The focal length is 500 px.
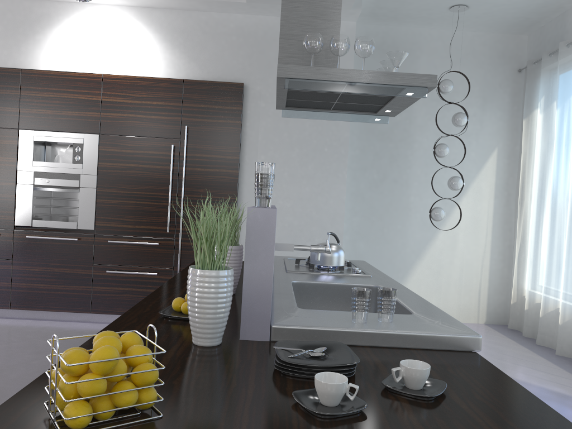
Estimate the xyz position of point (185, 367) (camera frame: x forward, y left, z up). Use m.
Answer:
(1.36, 0.28, -0.42)

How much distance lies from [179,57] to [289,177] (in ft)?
5.37

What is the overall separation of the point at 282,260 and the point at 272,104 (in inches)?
80.8

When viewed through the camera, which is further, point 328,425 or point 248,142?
point 248,142

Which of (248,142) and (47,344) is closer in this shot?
(47,344)

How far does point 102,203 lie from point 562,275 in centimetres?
460

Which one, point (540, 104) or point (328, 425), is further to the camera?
point (540, 104)

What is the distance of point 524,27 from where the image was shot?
570cm

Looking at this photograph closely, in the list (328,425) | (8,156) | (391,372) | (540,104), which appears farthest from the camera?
(540,104)

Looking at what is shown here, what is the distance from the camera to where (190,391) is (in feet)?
3.93

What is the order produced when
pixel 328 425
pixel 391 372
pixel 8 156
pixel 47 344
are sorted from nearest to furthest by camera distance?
pixel 328 425 < pixel 391 372 < pixel 47 344 < pixel 8 156

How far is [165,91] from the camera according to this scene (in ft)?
16.2

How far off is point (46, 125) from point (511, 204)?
527cm

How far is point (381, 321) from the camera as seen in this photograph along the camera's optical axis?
5.91 feet

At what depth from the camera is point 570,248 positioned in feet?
15.4

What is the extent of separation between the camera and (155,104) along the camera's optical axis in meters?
4.94

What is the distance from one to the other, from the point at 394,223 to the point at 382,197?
0.34 m

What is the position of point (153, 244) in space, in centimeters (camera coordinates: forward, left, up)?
(497, 133, -31)

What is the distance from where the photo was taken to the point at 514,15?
5.37 m

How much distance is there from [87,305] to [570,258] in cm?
472

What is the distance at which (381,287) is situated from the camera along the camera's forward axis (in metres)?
1.85

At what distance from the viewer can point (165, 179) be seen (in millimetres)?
4959

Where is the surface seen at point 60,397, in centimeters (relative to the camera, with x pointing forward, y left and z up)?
(102, 47, -38)
